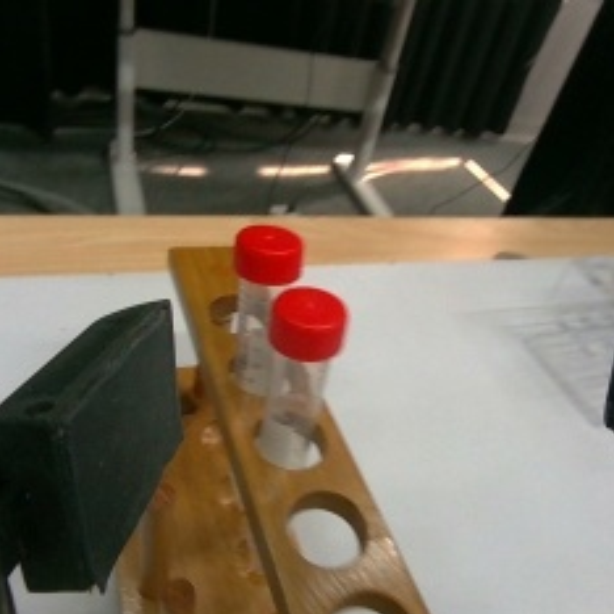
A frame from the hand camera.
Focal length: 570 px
From this photo, how wide is the red cap seen at (308, 308)?
1.9 cm.

Depth estimate for the red cap seen at (308, 308), please.
15.1 cm.

